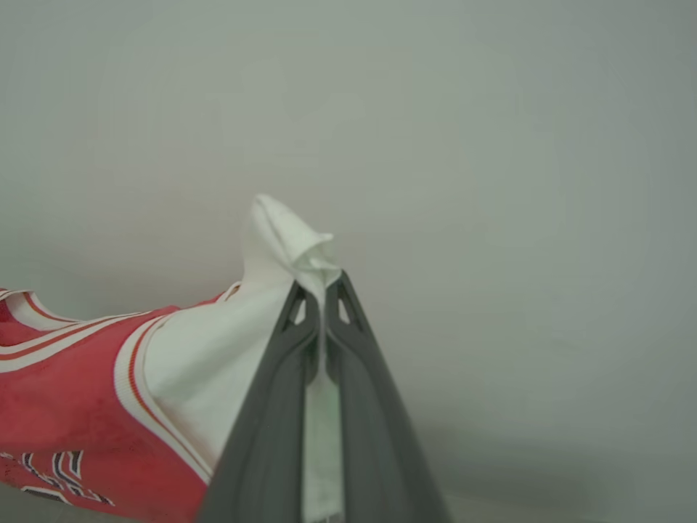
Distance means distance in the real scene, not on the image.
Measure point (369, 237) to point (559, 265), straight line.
15.7 cm
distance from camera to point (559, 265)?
30.3 cm
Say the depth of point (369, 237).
30.1 cm
